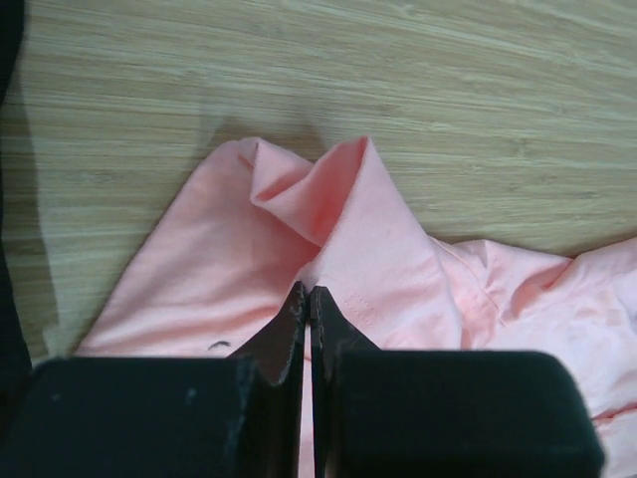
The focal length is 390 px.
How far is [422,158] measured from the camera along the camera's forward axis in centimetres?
21.3

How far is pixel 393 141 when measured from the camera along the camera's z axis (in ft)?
0.663

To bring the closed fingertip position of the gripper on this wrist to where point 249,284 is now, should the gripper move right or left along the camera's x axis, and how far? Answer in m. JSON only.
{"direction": "left", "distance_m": 0.031}

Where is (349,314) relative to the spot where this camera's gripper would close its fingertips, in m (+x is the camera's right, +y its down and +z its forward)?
(0.019, 0.019, 0.049)

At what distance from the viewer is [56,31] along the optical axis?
13.3 centimetres

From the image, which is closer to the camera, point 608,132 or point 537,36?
point 537,36

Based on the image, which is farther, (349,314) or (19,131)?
(349,314)

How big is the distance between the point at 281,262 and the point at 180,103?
0.086m

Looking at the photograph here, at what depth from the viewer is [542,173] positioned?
25.7cm

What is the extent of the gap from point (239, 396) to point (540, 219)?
0.953ft

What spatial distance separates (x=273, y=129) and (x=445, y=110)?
0.097m

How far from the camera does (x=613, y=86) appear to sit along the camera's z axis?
0.257 metres

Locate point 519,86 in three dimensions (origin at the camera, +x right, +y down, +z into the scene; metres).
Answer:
(0.115, -0.090, 0.224)

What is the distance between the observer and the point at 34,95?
0.446 ft

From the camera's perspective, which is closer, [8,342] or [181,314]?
[8,342]

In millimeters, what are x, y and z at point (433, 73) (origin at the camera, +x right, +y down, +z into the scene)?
(58, -86, 198)

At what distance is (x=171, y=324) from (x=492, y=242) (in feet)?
0.646

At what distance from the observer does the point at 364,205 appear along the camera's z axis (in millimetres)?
170

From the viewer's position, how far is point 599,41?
0.781 ft

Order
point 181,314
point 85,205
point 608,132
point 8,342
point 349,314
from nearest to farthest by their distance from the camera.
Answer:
point 8,342 < point 85,205 < point 181,314 < point 349,314 < point 608,132

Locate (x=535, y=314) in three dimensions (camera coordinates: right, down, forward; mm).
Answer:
(161, 54, 288)

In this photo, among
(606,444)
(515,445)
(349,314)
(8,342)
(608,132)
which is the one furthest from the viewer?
(606,444)

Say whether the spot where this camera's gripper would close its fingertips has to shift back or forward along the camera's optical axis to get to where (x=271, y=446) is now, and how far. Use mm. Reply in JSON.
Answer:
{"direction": "back", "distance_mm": 99}

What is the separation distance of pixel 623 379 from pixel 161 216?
0.489 m

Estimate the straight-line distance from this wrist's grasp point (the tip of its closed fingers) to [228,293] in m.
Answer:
0.055

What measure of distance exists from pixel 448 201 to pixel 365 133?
71 mm

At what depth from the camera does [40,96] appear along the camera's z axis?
137 millimetres
